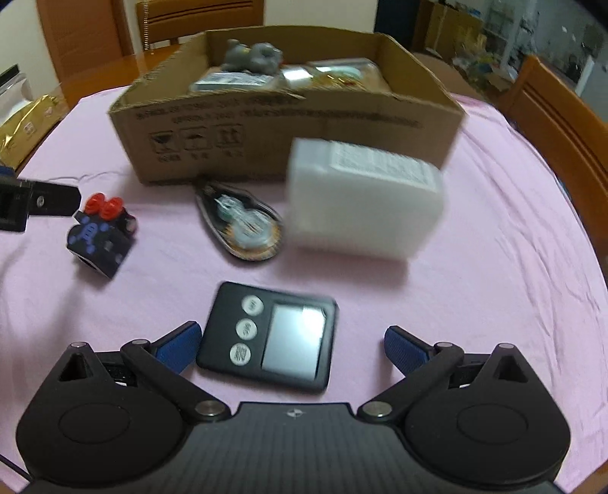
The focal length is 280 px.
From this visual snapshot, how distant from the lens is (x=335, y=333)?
155 mm

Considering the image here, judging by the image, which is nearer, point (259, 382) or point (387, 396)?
point (387, 396)

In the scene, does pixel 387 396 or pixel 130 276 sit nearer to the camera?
pixel 387 396

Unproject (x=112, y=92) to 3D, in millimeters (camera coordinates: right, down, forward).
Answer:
(-298, -274, 329)

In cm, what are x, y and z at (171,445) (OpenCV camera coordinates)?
(-2.4, 3.5, 4.2)

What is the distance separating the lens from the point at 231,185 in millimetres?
211

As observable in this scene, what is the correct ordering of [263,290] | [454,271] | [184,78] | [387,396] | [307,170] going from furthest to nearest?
[184,78], [454,271], [263,290], [307,170], [387,396]

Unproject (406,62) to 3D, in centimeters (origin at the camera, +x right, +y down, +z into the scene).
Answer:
(12.2, -21.8, 23.8)

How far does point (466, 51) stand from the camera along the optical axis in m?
2.250

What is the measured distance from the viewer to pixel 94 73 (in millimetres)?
425

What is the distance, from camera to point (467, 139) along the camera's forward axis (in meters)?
0.267

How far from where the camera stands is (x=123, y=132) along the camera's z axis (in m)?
0.161

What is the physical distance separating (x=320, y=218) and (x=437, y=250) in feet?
0.321

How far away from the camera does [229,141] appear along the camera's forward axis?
18.0 centimetres

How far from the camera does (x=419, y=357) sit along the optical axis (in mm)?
99

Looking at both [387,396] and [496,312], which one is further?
[496,312]

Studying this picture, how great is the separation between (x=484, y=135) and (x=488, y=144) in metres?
0.023

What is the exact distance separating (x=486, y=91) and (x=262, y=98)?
11.233 ft

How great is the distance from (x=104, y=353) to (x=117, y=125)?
0.161 metres

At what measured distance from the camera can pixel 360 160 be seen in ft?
0.449

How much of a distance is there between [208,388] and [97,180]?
0.221 meters

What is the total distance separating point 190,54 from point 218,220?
243mm

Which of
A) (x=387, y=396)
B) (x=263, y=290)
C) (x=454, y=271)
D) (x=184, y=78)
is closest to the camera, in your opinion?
(x=387, y=396)
